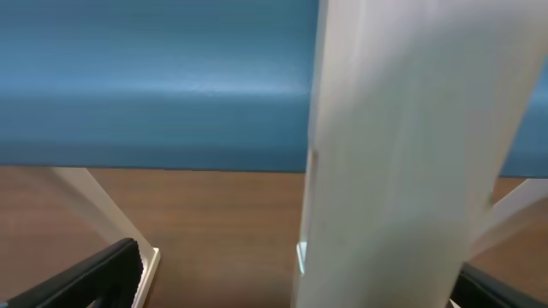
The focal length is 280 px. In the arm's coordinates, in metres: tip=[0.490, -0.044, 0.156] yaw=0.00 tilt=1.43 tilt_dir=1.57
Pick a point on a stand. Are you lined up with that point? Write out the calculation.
Stand: pixel (154, 86)
Where the gripper would land if lowered vertically: (273, 255)
Error right in the image ≈ -0.031 m
Error up in the image ≈ 0.010 m
Image right, in the arm's axes = (cos(yaw), sin(yaw)) = (cos(0.00), sin(0.00)) = (1.000, 0.000)
Image up, in the arm's axes = (-sin(yaw), cos(yaw)) = (0.000, 1.000)
Move = error right × image right + error up × image up = -0.031 × (1.000, 0.000) + 0.010 × (0.000, 1.000) = (-0.031, 0.010) m
Target = tip + move = (0.490, -0.044) + (-0.031, 0.010) = (0.459, -0.034) m
Length of the move = √((-0.031)² + 0.010²) = 0.033 m
Lined up (within 0.02 m)? 0.033 ≥ 0.02, so no
